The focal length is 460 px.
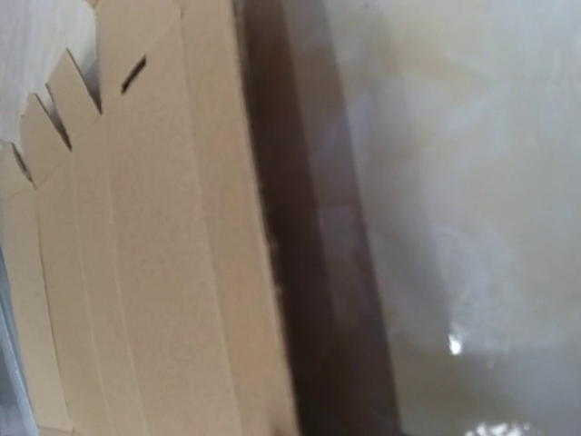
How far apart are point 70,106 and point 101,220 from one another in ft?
0.220

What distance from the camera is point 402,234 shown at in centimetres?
9.6

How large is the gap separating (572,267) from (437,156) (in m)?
0.033

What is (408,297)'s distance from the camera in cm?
9.5

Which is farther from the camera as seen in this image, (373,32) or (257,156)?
(257,156)

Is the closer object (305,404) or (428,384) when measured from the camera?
(428,384)

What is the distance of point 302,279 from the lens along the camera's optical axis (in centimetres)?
11.8

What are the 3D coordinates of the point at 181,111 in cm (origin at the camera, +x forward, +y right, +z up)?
(14.3, -3.3, 3.4)

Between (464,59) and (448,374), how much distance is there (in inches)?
2.46

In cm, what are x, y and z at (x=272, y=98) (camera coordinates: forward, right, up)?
(12.2, -0.4, 3.2)

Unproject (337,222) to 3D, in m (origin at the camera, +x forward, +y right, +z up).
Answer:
(0.109, 0.012, -0.001)

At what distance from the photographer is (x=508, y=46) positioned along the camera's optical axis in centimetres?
7.6

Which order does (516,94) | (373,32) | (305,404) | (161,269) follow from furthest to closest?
(161,269), (305,404), (373,32), (516,94)

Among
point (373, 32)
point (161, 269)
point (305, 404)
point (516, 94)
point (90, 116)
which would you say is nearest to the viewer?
point (516, 94)

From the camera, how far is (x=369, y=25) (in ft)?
0.320

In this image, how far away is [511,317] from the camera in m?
0.079

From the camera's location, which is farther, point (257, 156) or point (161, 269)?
point (161, 269)

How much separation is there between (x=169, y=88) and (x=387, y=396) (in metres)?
0.115

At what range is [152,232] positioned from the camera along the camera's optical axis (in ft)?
0.517

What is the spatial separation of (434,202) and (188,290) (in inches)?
3.30

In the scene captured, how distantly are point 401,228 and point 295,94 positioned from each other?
0.045m

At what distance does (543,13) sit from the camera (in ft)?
0.230

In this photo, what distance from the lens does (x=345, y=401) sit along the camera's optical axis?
110mm
